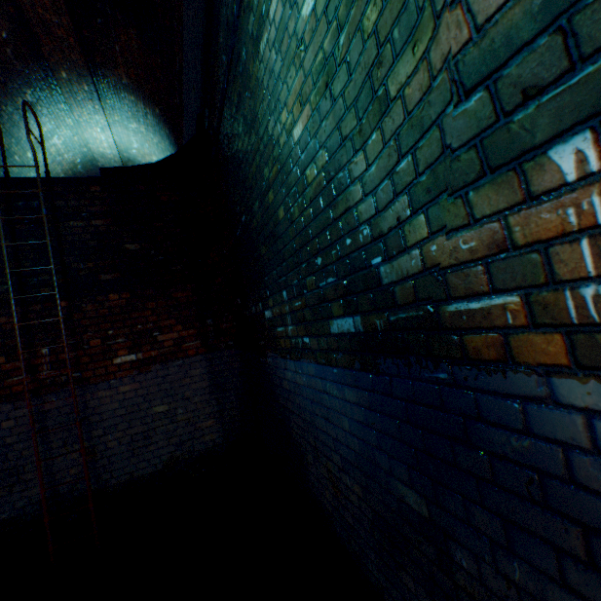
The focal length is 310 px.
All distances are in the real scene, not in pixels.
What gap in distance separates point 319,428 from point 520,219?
1882 mm

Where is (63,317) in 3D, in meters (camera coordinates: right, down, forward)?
(-2.82, 0.20, 3.74)

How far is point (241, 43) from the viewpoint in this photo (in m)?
2.45

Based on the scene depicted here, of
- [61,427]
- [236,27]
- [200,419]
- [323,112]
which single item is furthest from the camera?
[200,419]

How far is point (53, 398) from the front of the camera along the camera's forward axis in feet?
12.6

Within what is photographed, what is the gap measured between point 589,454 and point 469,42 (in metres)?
0.93

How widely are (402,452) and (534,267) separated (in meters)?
0.97

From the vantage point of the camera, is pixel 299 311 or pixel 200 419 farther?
pixel 200 419

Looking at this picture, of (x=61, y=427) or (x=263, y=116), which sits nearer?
(x=263, y=116)

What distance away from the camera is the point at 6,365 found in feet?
12.2

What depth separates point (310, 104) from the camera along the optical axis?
62.6 inches

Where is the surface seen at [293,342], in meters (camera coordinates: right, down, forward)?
(-0.05, 0.33, 2.42)

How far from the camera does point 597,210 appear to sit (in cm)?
57

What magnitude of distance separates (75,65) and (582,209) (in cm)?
1099

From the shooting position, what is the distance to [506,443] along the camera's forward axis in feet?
2.82

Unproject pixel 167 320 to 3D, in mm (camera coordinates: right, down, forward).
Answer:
(-1864, 291, 4381)

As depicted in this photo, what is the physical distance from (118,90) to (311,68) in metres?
9.93

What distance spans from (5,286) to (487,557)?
513 cm

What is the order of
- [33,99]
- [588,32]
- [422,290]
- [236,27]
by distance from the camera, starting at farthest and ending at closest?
[33,99]
[236,27]
[422,290]
[588,32]

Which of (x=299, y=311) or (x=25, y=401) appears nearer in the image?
(x=299, y=311)

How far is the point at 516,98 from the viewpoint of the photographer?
635 millimetres

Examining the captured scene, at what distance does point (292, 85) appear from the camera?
1738mm

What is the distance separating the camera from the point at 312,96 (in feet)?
5.11
